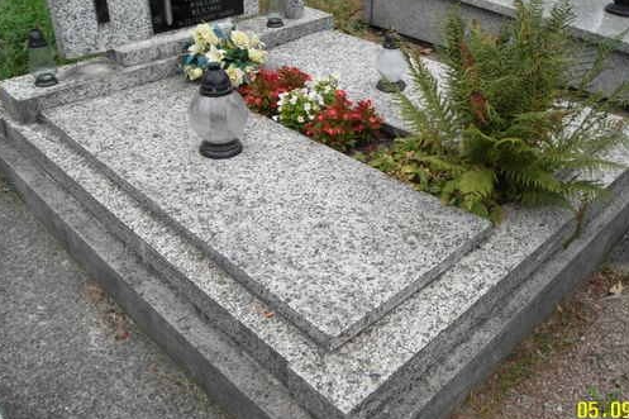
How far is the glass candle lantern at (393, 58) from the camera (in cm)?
244.3
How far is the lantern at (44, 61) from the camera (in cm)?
229.5
